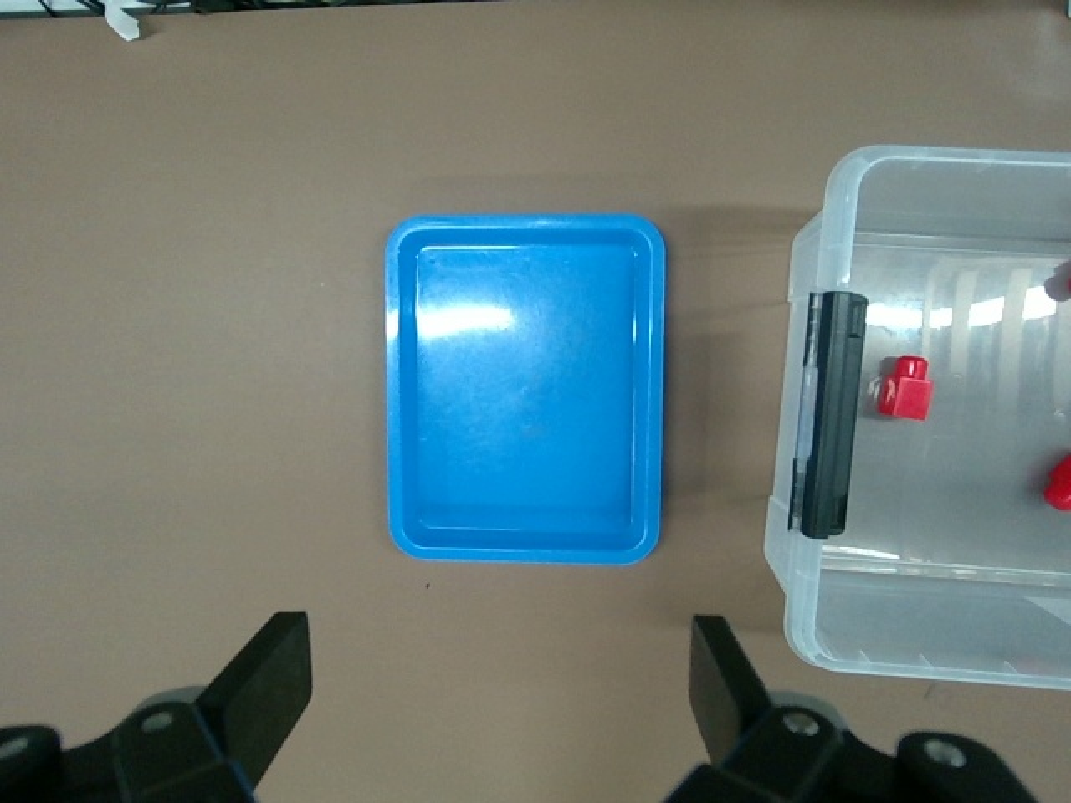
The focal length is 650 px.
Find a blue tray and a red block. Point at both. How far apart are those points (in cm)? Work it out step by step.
Blue tray: at (526, 318), depth: about 64.3 cm
Red block: at (906, 393), depth: about 59.2 cm
Gap across the image: about 35.8 cm
Depth gap = 64.3 - 59.2 = 5.1 cm
Total distance = sqrt(gap across the image^2 + depth gap^2) = sqrt(35.8^2 + 5.1^2) = 36.2 cm
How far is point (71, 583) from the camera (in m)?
0.693
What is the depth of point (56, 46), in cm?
64.6
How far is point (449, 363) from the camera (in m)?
0.651
